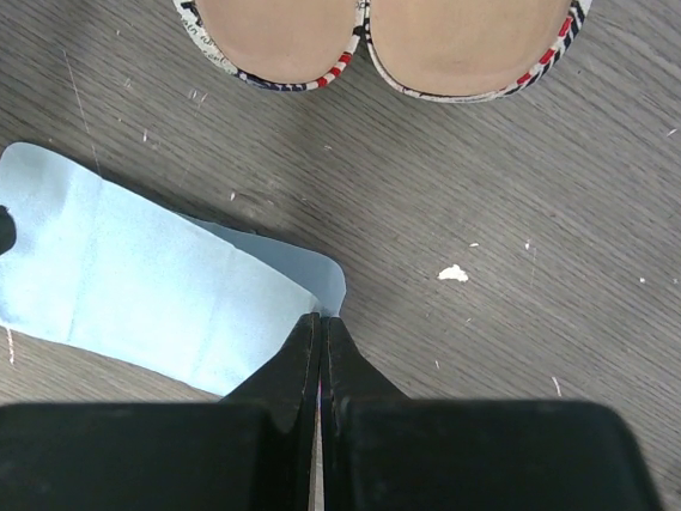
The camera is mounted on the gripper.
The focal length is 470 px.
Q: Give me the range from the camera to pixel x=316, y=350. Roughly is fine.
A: 4in.
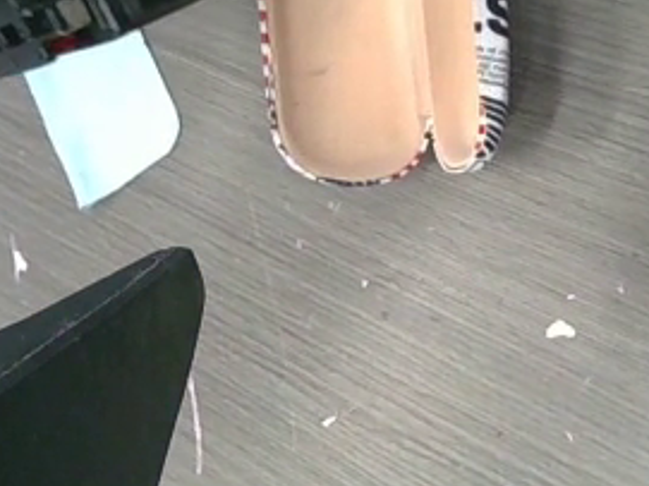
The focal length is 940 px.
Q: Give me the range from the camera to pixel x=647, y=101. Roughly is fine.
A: 12in.
